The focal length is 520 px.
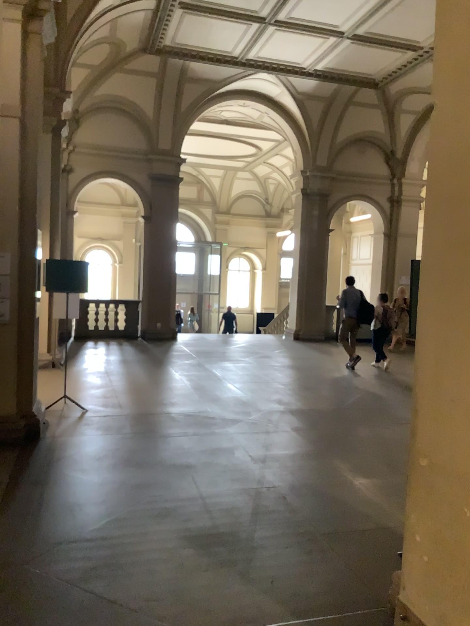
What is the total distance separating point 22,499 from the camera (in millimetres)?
3742

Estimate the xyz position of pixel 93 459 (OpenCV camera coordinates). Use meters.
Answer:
(-1.24, 1.35, 4.59)

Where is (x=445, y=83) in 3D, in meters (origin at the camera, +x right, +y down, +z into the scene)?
(0.89, -0.94, 2.21)

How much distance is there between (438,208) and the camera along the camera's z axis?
227cm

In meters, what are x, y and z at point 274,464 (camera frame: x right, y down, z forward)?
(0.36, 1.41, 4.65)

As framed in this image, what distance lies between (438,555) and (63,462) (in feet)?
10.8

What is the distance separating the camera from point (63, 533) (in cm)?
331

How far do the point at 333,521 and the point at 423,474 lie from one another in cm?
157

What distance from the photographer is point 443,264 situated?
7.26 feet

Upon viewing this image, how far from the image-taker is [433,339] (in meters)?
2.27

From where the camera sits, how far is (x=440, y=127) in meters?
2.22

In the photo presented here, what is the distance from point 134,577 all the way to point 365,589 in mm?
1252

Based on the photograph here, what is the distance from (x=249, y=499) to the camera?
12.9ft

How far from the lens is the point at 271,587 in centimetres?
284

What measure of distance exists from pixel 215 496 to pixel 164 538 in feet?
2.36

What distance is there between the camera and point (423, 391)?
91.1 inches
